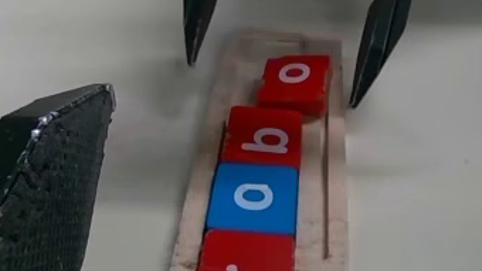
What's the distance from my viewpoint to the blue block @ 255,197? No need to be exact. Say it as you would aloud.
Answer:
Nine inches.
